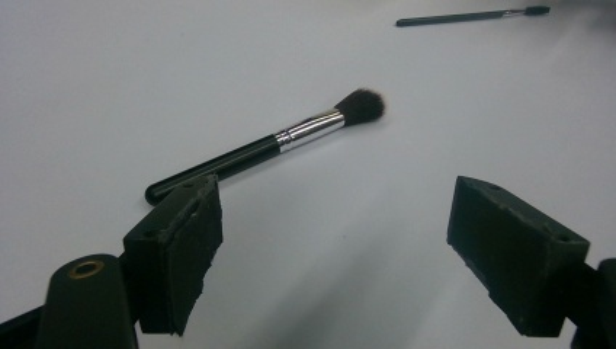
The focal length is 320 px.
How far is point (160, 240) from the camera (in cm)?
6.4
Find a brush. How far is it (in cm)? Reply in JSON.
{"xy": [361, 108], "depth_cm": 20.5}
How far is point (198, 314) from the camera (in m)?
0.13
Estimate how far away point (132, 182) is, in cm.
16.9
